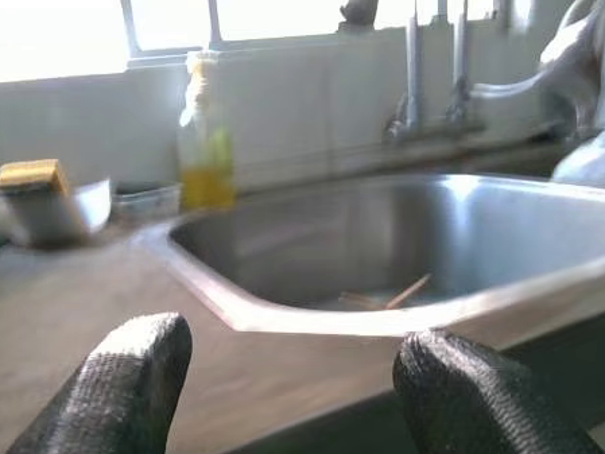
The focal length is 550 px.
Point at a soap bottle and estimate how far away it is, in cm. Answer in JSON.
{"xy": [205, 152], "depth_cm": 70.4}
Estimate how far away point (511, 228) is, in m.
0.692
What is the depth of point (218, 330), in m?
0.332
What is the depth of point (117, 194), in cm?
72.2
